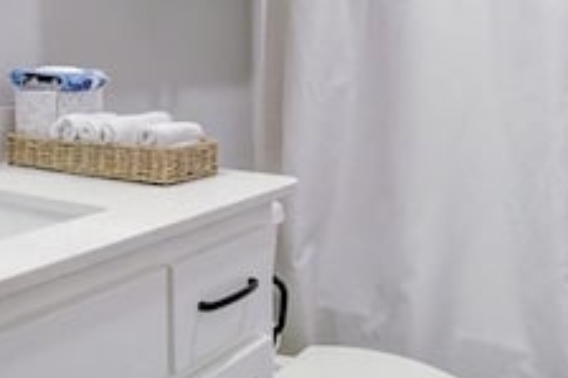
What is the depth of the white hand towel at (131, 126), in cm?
126.3
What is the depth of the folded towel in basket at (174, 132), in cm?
123.5
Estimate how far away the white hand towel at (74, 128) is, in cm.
131.1
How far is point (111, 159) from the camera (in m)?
1.268
